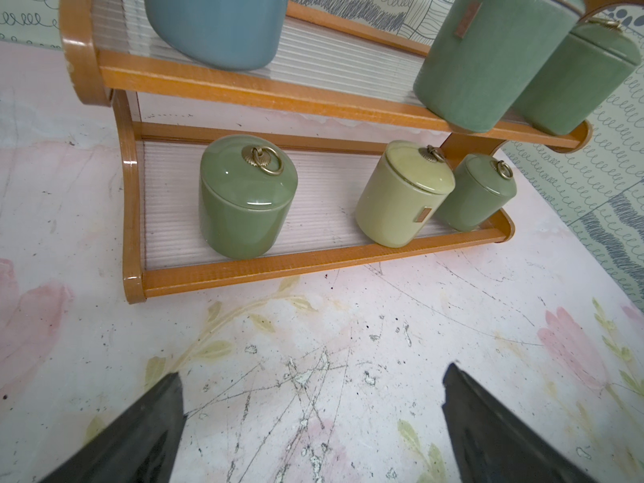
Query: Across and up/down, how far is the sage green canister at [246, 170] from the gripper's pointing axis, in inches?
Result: 1.9 inches left / 1.5 inches up
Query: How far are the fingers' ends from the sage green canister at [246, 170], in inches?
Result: about 5.7 inches
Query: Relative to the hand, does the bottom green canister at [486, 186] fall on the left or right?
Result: right
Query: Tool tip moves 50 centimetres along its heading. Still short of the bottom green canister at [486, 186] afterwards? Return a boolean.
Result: false
